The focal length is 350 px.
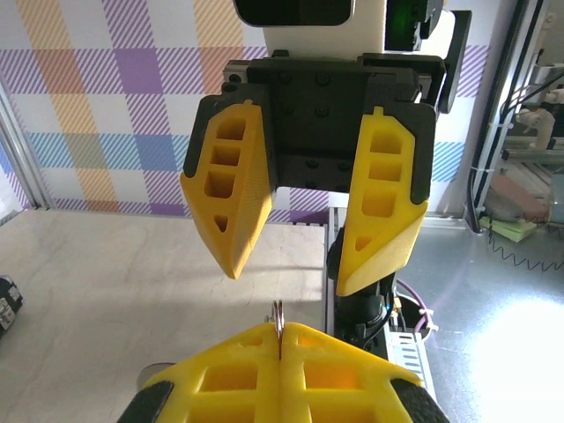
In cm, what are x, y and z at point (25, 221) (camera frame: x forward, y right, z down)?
(77.5, -56.8, 2.0)

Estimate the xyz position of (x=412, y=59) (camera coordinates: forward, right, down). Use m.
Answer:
(0.143, 0.057, -0.064)

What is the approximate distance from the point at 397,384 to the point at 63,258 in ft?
2.411

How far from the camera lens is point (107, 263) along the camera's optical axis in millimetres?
640

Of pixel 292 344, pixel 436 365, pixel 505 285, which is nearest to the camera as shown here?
pixel 292 344

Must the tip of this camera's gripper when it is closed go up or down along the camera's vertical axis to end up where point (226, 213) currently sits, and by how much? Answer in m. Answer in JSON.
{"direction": "up", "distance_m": 0.035}

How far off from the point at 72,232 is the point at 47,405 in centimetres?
40.7

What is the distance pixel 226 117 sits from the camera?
0.135 m

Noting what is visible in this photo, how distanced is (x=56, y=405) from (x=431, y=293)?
0.544 meters

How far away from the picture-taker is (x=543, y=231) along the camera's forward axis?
0.680 metres

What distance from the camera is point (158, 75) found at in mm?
699

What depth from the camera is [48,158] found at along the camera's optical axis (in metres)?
0.837

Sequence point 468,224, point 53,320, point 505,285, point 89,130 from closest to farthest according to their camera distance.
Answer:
point 53,320
point 505,285
point 468,224
point 89,130

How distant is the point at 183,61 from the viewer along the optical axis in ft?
2.223

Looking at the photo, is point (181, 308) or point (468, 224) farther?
point (468, 224)

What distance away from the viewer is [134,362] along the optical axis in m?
0.461

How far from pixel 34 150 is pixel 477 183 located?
3.285 ft

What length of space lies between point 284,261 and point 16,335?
1.404 ft

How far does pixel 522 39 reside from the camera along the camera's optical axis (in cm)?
55.4

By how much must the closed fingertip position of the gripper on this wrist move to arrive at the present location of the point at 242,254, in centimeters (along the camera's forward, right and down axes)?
(3.6, -1.4, -2.0)

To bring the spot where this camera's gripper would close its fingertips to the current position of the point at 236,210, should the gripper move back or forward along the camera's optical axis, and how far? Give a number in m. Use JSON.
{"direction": "forward", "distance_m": 0.027}

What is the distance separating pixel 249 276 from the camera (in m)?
0.603

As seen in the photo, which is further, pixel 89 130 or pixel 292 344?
pixel 89 130

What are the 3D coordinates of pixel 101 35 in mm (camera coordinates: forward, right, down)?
(674, -345, -349)

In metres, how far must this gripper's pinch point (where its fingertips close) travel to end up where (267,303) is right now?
0.468

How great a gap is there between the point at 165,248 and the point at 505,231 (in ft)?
2.191
